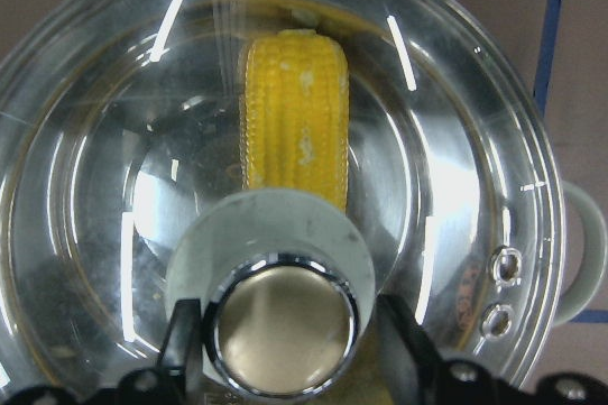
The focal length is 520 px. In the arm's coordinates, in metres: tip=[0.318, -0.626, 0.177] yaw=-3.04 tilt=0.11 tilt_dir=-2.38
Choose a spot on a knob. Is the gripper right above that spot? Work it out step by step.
Knob: at (279, 339)
Where the gripper would land: (289, 323)
Error right in the picture ≈ -0.005 m
Error up in the picture ≈ 0.000 m
Picture right, in the arm's axes = (cos(yaw), sin(yaw)) = (cos(-3.04), sin(-3.04)) = (-0.995, -0.101)
Picture up, in the arm's axes = (-sin(yaw), cos(yaw)) = (0.101, -0.995)
Move = error right · picture right + error up · picture up = -0.005 · (-0.995, -0.101) + 0.000 · (0.101, -0.995) = (0.005, 0.001) m
Goal = tip + move = (0.318, -0.626) + (0.005, 0.001) = (0.323, -0.625) m
Distance to move = √(0.005² + 0.001²) = 0.005 m
Lined up (within 0.02 m)? 0.005 < 0.02, so yes
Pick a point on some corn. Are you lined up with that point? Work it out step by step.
Corn: at (297, 123)
Where the gripper would land: (289, 323)
Error right in the picture ≈ 0.016 m
Error up in the picture ≈ 0.060 m
Picture right, in the arm's axes = (cos(yaw), sin(yaw)) = (cos(-3.04), sin(-3.04)) = (-0.995, -0.101)
Picture up, in the arm's axes = (-sin(yaw), cos(yaw)) = (0.101, -0.995)
Move = error right · picture right + error up · picture up = 0.016 · (-0.995, -0.101) + 0.060 · (0.101, -0.995) = (-0.010, -0.061) m
Goal = tip + move = (0.318, -0.626) + (-0.010, -0.061) = (0.308, -0.687) m
Distance to move = √((-0.010)² + (-0.061)²) = 0.062 m
Lined up (within 0.02 m)? 0.062 ≥ 0.02, so no
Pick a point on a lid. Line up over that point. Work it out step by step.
Lid: at (58, 203)
Where the gripper would land: (289, 323)
Error right in the picture ≈ -0.092 m
Error up in the picture ≈ 0.025 m
Picture right, in the arm's axes = (cos(yaw), sin(yaw)) = (cos(-3.04), sin(-3.04)) = (-0.995, -0.101)
Picture up, in the arm's axes = (-sin(yaw), cos(yaw)) = (0.101, -0.995)
Move = error right · picture right + error up · picture up = -0.092 · (-0.995, -0.101) + 0.025 · (0.101, -0.995) = (0.094, -0.016) m
Goal = tip + move = (0.318, -0.626) + (0.094, -0.016) = (0.412, -0.642) m
Distance to move = √(0.094² + (-0.016)²) = 0.095 m
Lined up before moving (within 0.02 m)? 0.095 ≥ 0.02, so no
